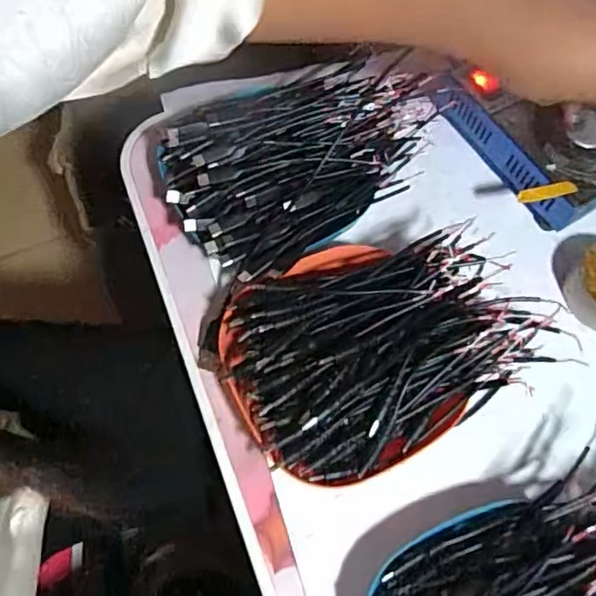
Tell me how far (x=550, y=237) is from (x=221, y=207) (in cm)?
24.8

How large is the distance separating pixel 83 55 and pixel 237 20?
0.237 ft

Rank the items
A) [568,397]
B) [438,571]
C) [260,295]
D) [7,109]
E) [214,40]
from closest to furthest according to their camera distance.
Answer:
[7,109], [214,40], [438,571], [260,295], [568,397]

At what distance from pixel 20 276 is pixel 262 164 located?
28.66 inches

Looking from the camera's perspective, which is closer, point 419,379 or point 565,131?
point 419,379

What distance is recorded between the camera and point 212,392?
0.392m

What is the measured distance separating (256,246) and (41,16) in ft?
0.635

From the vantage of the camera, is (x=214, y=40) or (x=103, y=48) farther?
(x=214, y=40)

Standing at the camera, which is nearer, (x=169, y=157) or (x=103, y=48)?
(x=103, y=48)

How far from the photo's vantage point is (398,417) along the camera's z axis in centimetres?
35.3

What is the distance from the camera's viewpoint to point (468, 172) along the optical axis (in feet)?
1.523

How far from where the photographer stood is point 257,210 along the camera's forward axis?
398 mm

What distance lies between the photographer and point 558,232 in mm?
454

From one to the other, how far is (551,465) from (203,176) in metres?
0.289

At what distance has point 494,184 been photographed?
18.59 inches

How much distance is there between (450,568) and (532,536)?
4.7cm

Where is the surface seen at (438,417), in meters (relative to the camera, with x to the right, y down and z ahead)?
(0.083, 0.069, 0.365)

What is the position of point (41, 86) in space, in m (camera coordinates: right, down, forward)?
(-0.105, -0.088, 0.249)

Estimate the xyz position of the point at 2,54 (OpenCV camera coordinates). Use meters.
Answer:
(-0.113, -0.094, 0.233)

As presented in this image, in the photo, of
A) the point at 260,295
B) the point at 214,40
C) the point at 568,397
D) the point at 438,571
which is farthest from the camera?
the point at 568,397

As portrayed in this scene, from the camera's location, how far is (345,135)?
413 millimetres

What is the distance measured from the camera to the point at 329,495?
1.225ft

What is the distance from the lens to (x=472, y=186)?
46.6 cm
